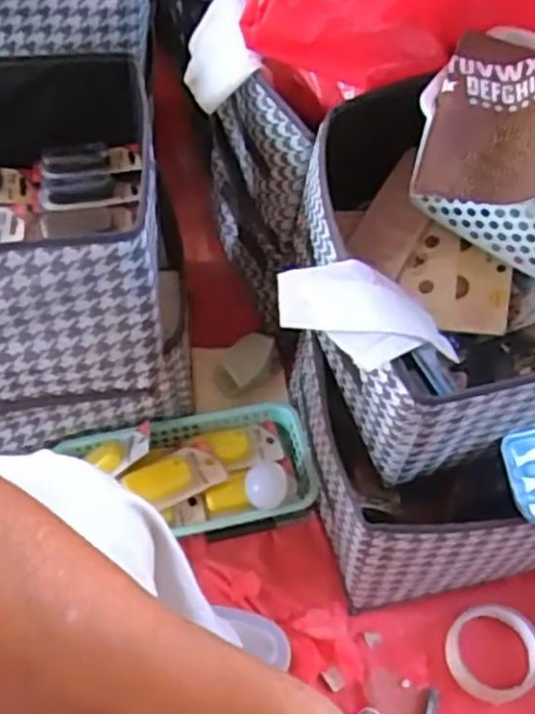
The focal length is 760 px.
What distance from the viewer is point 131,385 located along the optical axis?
2.251 feet

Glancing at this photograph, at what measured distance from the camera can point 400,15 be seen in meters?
0.611

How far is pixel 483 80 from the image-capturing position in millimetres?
604

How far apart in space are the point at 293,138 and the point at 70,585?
1.787 ft

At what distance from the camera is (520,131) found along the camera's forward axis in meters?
0.555

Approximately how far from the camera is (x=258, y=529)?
0.796 meters

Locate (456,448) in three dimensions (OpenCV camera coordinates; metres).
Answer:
(0.153, 0.074, 0.607)

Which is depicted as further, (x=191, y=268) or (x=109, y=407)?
(x=191, y=268)

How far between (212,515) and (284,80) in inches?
17.32

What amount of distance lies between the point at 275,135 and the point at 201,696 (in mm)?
600

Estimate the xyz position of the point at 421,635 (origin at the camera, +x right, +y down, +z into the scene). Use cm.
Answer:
(15.1, 27.4, 73.7)

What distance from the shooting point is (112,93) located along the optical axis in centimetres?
76.1

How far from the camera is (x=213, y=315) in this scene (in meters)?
0.973

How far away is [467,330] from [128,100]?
0.408m

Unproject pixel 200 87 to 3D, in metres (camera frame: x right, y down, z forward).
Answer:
(-0.068, -0.273, 0.772)

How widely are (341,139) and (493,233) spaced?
0.163m

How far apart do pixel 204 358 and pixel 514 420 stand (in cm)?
42.2

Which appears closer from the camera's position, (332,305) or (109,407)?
(332,305)

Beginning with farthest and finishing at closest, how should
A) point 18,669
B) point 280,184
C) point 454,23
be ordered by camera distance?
point 280,184 > point 454,23 > point 18,669

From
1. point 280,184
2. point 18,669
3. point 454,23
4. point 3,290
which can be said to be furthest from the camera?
point 280,184

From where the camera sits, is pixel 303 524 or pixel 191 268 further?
pixel 191 268

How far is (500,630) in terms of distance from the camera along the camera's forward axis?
2.403 ft

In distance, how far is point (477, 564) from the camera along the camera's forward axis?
0.684 metres
